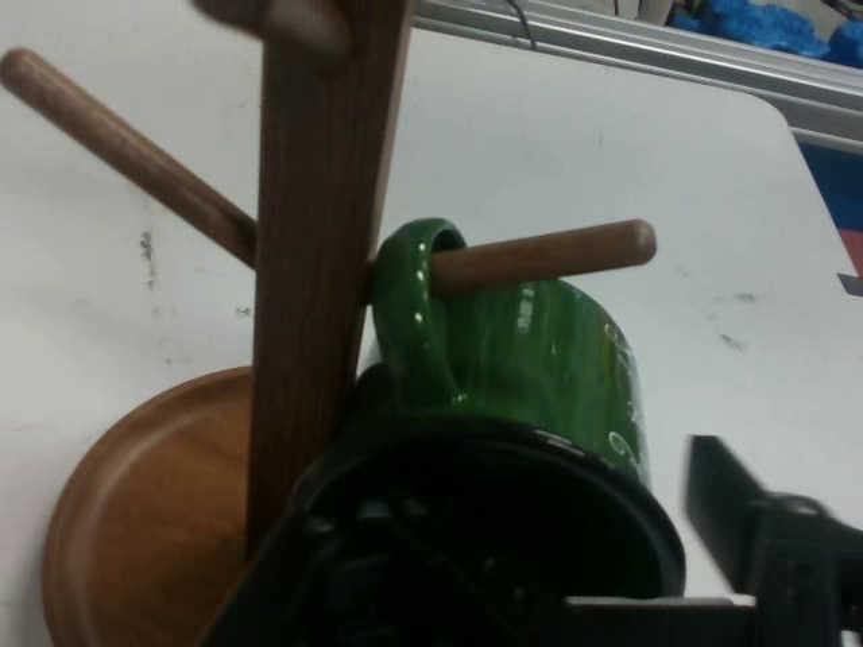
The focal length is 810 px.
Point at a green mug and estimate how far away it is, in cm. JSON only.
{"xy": [540, 357], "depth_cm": 19.0}
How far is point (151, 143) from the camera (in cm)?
17.0
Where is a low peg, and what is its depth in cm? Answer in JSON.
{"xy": [545, 260], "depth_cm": 17.2}
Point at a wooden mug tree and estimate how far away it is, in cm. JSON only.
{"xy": [317, 244], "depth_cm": 16.8}
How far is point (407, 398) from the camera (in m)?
0.18
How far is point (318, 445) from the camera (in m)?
0.21
